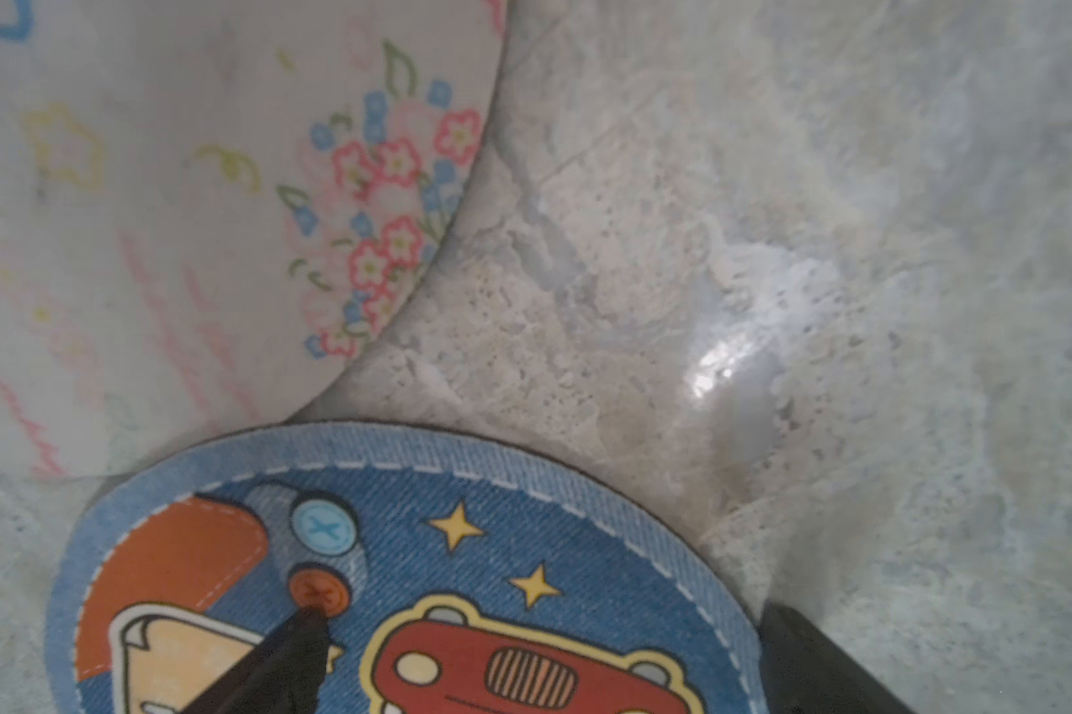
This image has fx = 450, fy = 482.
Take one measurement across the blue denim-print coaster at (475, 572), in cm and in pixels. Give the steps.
Physical size ~ 14.1 cm
Edge pixels: (55, 584), (722, 584)
Apparent size = 722 - 55 = 667 px
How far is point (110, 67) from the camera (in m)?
0.06
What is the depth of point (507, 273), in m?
0.07
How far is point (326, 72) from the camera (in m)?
0.06
